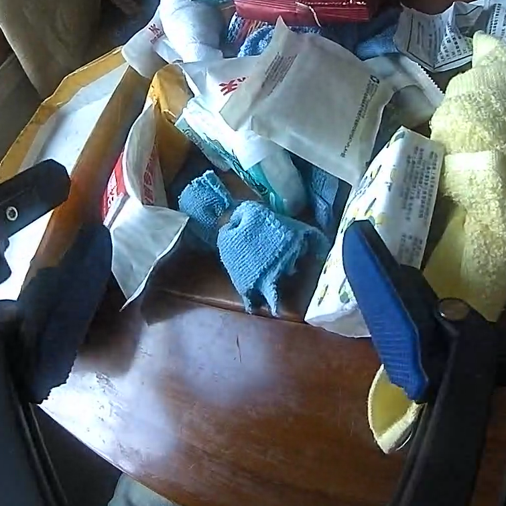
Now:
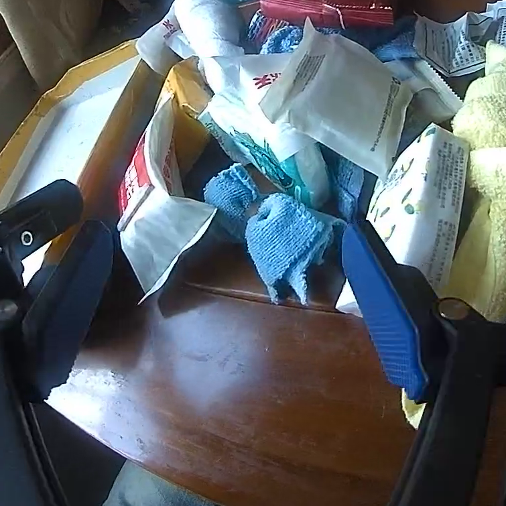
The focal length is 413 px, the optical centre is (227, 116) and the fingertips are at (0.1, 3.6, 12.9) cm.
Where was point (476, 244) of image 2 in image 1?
[449, 258]
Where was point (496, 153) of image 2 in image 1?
[471, 158]
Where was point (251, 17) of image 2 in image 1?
[230, 19]
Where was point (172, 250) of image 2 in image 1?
[149, 258]
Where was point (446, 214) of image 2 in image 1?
[411, 227]
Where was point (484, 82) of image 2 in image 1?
[463, 79]
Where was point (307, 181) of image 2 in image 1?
[278, 188]
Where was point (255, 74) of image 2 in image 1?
[222, 79]
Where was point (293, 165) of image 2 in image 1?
[261, 173]
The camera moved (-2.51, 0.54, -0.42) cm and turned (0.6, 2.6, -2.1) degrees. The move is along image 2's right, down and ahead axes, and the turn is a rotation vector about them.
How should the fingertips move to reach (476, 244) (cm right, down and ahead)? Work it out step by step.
Match in image 1: (449, 258)
Lens distortion: too large to triangulate
Depth ≈ 13.5 cm
Right of the camera ≈ 9.8 cm
Down from the camera ≈ 5.0 cm
From the fingertips = (right, down, depth) - fingertips = (9.8, 5.0, 13.5) - (0.1, 3.6, 12.9) = (9.7, 1.4, 0.6) cm
If I closed now, would that point be between the fingertips? no
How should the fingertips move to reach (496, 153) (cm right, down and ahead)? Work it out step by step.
Match in image 1: (471, 158)
Lens distortion: too large to triangulate
Depth ≈ 14.0 cm
Right of the camera ≈ 10.9 cm
Down from the camera ≈ 1.5 cm
From the fingertips = (right, down, depth) - fingertips = (10.9, 1.5, 14.0) - (0.1, 3.6, 12.9) = (10.8, -2.1, 1.1) cm
If I closed now, would that point be between the fingertips? no
